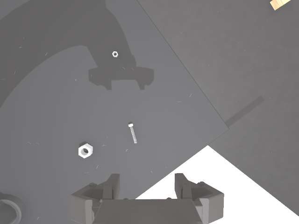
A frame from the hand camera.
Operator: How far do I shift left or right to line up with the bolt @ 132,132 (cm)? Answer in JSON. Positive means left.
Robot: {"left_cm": 4.0}
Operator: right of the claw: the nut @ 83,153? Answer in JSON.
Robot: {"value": false}
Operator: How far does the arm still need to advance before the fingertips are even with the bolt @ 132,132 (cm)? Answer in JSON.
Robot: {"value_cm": 23.8}
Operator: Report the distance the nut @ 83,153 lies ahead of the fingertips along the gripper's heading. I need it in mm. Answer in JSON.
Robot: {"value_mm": 238}
